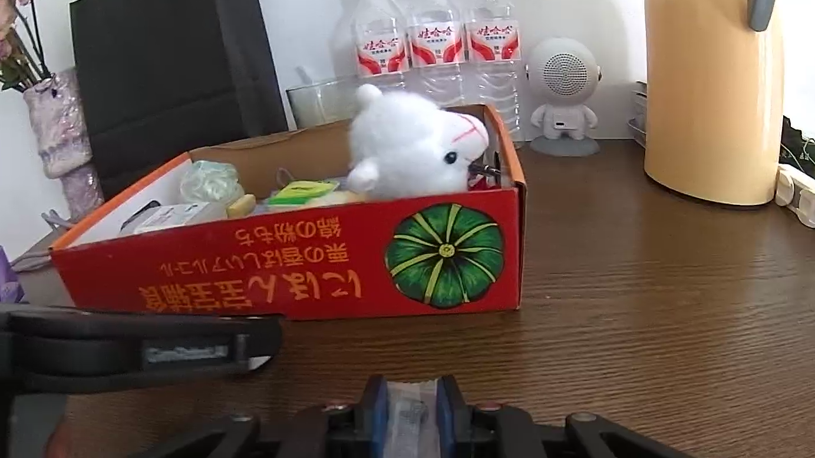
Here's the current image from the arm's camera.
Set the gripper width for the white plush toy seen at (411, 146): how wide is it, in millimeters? 58 millimeters.
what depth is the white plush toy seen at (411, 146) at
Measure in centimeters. 18.4 centimeters.
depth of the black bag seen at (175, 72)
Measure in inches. 15.8 inches.
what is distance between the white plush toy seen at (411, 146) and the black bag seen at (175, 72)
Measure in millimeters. 389 millimeters.
